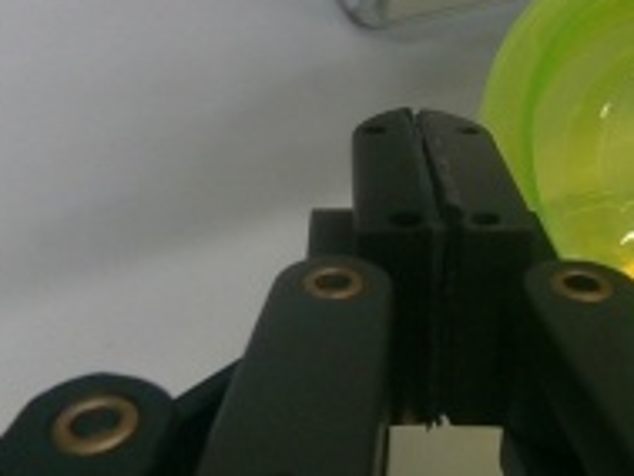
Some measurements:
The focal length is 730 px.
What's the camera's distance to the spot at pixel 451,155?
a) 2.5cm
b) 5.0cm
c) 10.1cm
c
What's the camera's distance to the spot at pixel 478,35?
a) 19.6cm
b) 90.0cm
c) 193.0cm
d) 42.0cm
a
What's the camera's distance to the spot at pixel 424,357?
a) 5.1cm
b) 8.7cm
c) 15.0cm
b
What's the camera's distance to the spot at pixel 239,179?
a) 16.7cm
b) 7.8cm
a
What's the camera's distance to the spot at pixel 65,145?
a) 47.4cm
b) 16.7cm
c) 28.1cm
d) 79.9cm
b
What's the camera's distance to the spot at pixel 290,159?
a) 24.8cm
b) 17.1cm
b
